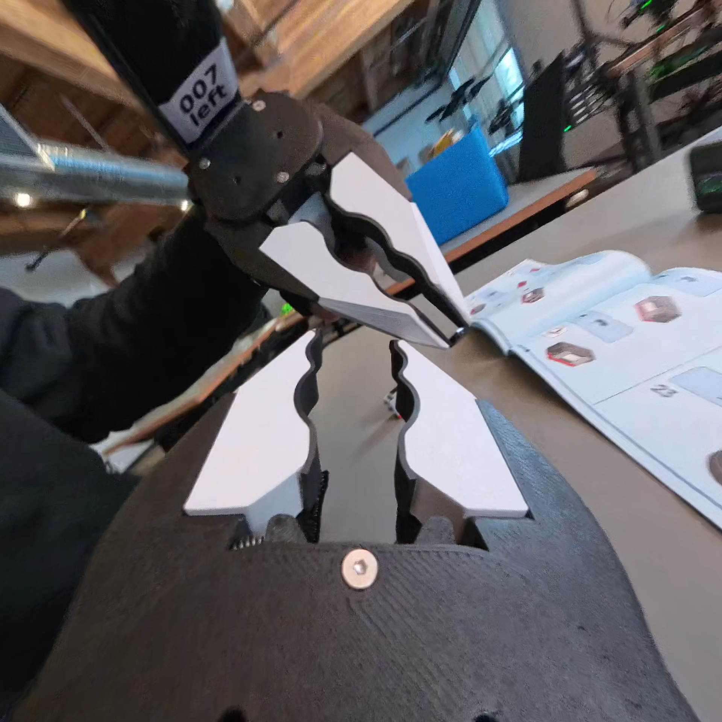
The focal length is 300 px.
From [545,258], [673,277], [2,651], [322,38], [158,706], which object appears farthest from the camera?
[322,38]

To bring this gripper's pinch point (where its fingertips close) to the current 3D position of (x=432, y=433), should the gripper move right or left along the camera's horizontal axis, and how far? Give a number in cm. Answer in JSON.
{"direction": "right", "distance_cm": 2.1}

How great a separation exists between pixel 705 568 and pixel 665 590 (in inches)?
0.62

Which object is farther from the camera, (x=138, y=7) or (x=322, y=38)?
(x=322, y=38)

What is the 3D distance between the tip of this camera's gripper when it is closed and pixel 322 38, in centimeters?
511.3

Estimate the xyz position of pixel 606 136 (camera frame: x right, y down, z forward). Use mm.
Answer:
(2588, -2367, 3191)

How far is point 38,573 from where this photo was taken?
0.530 ft

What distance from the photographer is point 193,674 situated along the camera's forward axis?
0.040m

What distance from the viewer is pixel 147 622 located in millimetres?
44

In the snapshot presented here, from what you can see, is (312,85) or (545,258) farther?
(312,85)

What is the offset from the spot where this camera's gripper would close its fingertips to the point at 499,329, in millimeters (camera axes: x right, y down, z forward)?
(127, -14, 120)

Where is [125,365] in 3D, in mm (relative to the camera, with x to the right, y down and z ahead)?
(-218, 4, 280)

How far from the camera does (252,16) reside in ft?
9.617

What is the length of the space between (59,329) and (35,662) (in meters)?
0.253

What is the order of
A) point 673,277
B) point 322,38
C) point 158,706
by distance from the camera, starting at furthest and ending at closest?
point 322,38 > point 673,277 > point 158,706

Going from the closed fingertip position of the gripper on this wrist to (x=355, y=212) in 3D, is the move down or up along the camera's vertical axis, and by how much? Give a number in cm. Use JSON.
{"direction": "up", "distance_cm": 5.7}

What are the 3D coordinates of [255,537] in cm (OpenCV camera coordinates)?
(-2.3, 3.8, 6.6)

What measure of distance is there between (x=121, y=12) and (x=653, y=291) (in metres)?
0.306

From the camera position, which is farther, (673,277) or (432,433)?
(673,277)

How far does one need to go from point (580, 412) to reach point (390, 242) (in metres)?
0.153

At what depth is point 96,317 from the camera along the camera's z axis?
276 millimetres

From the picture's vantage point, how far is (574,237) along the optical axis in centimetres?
40.2

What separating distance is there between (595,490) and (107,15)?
25.3cm

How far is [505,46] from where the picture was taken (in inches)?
175.17

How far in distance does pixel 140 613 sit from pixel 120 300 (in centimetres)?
29.6

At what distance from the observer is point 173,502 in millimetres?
64

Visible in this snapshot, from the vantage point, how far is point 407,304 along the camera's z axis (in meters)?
0.137
